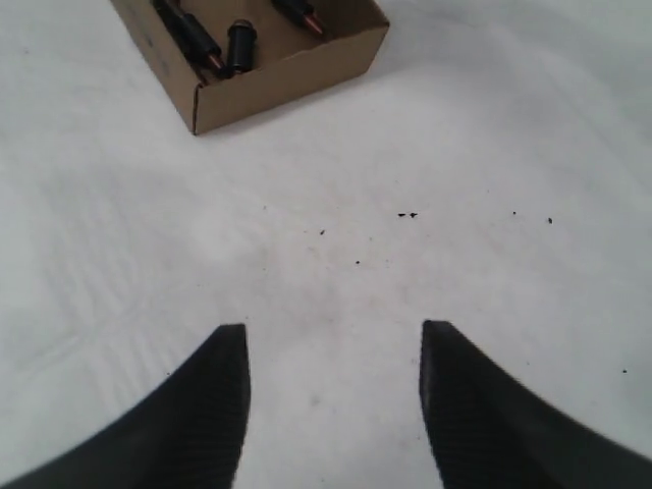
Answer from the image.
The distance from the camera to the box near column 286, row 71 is 324mm.
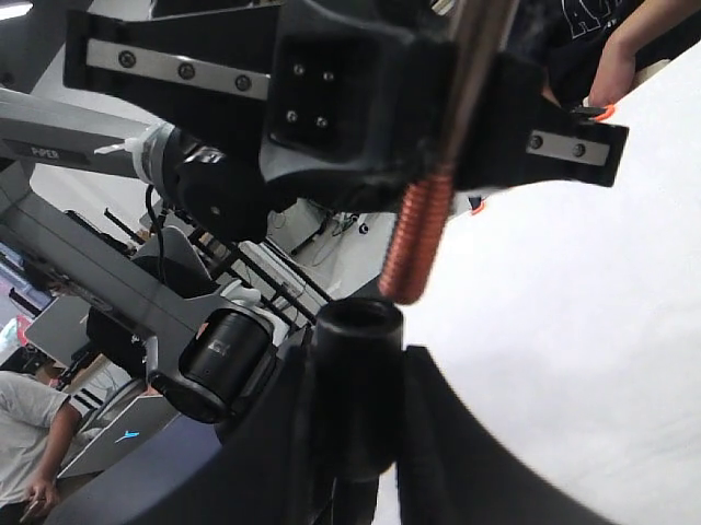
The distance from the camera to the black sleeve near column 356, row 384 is 104mm.
